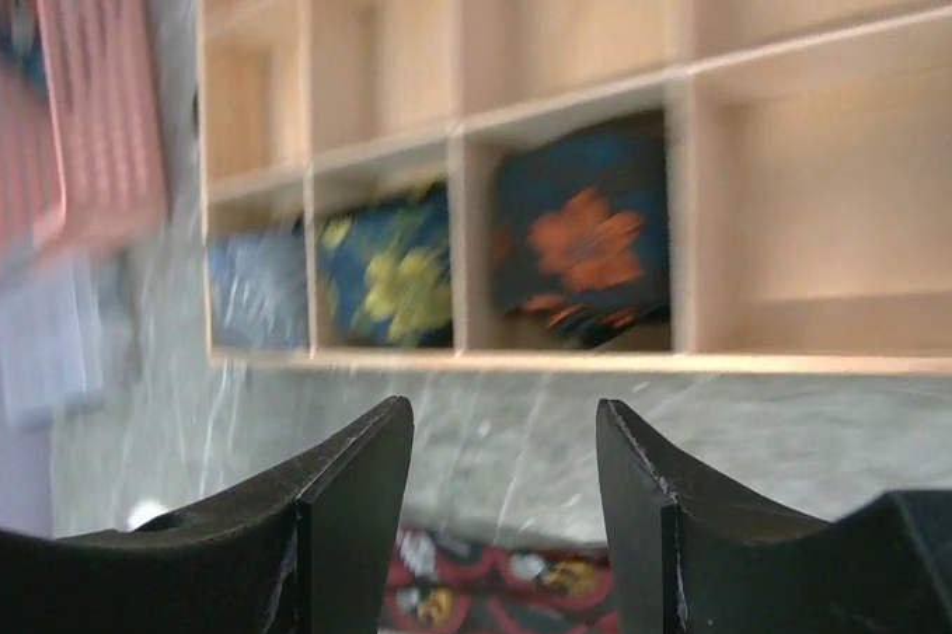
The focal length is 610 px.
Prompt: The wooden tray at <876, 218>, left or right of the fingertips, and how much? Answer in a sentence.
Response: With respect to the gripper tips, the lateral displacement of the wooden tray at <876, 218> is 5.5 in to the right.

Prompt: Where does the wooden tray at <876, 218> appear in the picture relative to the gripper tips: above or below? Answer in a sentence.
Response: The wooden tray at <876, 218> appears above the gripper tips in the picture.

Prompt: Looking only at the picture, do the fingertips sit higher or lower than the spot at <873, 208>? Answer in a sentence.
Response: In the picture, the fingertips appear lower than the spot at <873, 208>.

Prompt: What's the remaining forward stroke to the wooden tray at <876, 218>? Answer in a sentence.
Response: The along-axis distance from the fingertips to the wooden tray at <876, 218> works out to 4.1 in.

